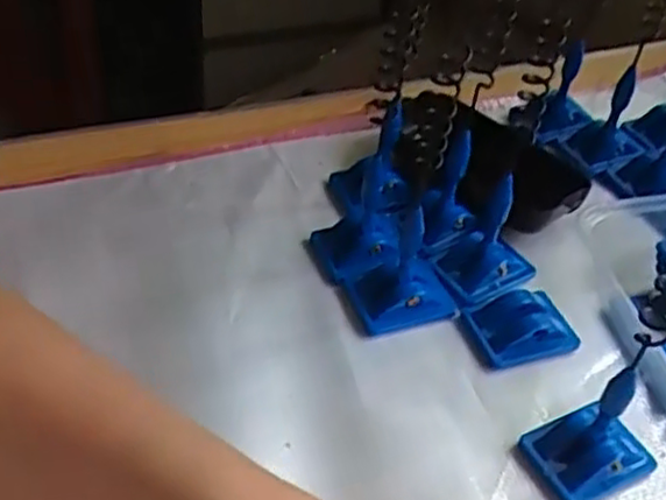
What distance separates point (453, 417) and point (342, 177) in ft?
0.526

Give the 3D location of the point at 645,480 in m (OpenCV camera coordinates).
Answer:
(0.123, 0.091, 0.329)

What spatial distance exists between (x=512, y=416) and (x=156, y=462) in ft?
0.567

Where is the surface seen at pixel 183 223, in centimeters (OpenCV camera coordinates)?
(-7.8, -1.4, 40.9)

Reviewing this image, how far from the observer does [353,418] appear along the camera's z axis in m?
0.340

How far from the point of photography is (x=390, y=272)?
15.11 inches

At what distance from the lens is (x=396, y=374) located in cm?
35.9

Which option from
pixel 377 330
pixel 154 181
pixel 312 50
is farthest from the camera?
pixel 312 50

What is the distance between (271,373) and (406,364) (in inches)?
2.44

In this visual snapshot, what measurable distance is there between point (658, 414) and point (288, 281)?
0.172 meters

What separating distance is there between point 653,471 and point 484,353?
0.081 metres

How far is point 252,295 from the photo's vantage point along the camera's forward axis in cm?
37.7

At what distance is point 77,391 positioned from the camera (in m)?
0.253

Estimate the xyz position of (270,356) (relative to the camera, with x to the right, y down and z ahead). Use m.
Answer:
(-0.028, 0.047, 0.353)

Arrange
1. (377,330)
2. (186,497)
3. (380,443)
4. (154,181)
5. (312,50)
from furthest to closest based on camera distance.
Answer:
1. (312,50)
2. (154,181)
3. (377,330)
4. (380,443)
5. (186,497)

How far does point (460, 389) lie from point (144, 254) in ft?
0.540

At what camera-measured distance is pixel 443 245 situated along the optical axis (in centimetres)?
41.2

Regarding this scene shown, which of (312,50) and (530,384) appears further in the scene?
(312,50)

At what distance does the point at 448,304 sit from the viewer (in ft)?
1.255

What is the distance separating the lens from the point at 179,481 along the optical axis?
22.2 centimetres

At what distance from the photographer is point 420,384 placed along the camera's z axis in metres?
0.356

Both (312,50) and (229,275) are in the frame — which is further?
(312,50)

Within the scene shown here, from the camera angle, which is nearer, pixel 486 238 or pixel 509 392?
pixel 509 392
